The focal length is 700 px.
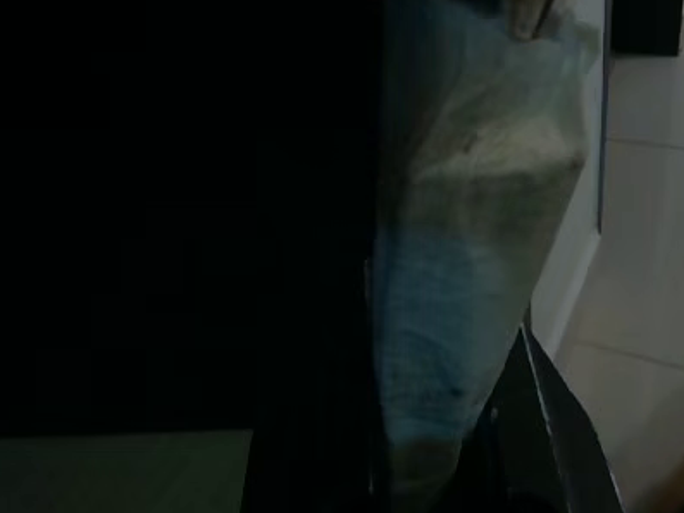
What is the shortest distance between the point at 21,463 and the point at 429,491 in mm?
1041

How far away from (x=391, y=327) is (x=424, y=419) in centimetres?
1.1

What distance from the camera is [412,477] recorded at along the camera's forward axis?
0.238 ft

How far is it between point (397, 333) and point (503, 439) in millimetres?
18

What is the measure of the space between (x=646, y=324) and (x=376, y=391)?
0.98 metres

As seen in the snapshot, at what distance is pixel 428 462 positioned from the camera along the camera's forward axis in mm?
71

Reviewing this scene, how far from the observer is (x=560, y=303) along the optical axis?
965 millimetres

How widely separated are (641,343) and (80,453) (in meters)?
0.76

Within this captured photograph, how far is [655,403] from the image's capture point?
0.86 meters

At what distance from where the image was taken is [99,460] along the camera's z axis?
958 millimetres

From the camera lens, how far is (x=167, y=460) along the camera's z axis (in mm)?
934

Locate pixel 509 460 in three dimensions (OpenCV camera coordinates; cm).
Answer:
(1.6, 1.9, 6.8)

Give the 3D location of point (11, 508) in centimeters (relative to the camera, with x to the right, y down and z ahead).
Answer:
(-42.0, 32.0, 93.8)

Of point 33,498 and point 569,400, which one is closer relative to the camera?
point 569,400

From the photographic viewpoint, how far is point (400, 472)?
7.2 centimetres

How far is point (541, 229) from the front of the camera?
6.1 centimetres

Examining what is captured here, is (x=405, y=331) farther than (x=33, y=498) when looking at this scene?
No

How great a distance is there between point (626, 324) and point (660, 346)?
5.4 cm

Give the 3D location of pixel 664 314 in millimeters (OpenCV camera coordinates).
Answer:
(444, 79, 959)

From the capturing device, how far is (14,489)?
3.142ft

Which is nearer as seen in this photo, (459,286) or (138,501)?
(459,286)
